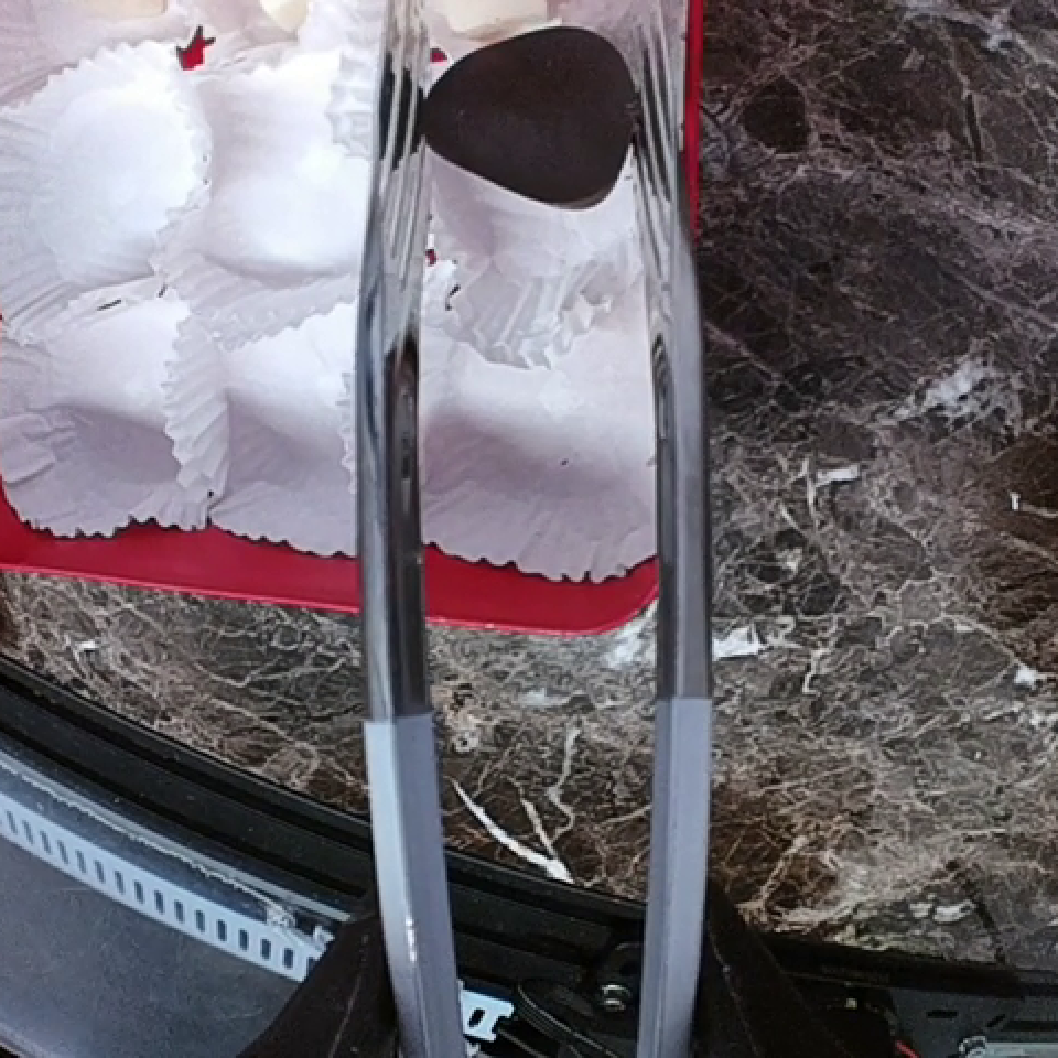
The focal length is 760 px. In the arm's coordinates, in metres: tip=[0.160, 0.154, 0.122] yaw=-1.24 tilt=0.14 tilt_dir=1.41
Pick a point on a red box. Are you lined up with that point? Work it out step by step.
Red box: pixel (298, 571)
Where the gripper would land: (595, 570)
Gap right in the image ~ -0.061 m
Gap up in the image ~ 0.018 m
Image right, in the arm's axes = (cos(yaw), sin(yaw)) = (cos(-1.24), sin(-1.24)) = (0.325, -0.946)
Image up, in the arm's axes = (-sin(yaw), cos(yaw)) = (0.946, 0.325)
Move = gap right * image right + gap up * image up = -0.061 * (0.325, -0.946) + 0.018 * (0.946, 0.325) = (-0.003, 0.064) m
Target = tip + move = (0.160, 0.154) + (-0.003, 0.064) = (0.157, 0.218) m
Length of the move = sqrt((-0.003)**2 + 0.064**2) = 0.064 m
Lined up (within 0.02 m)? 0.064 >= 0.02, so no
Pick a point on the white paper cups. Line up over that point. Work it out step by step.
White paper cups: pixel (100, 177)
Where the gripper would land: (595, 570)
Gap right in the image ~ -0.133 m
Gap up in the image ~ 0.111 m
Image right, in the arm's axes = (cos(yaw), sin(yaw)) = (cos(-1.24), sin(-1.24)) = (0.325, -0.946)
Image up, in the arm's axes = (-sin(yaw), cos(yaw)) = (0.946, 0.325)
Move = gap right * image right + gap up * image up = -0.133 * (0.325, -0.946) + 0.111 * (0.946, 0.325) = (0.062, 0.162) m
Target = tip + move = (0.160, 0.154) + (0.062, 0.162) = (0.222, 0.316) m
Length of the move = sqrt(0.062**2 + 0.162**2) = 0.173 m
Lined up to begin with (within 0.02 m)? 0.173 >= 0.02, so no
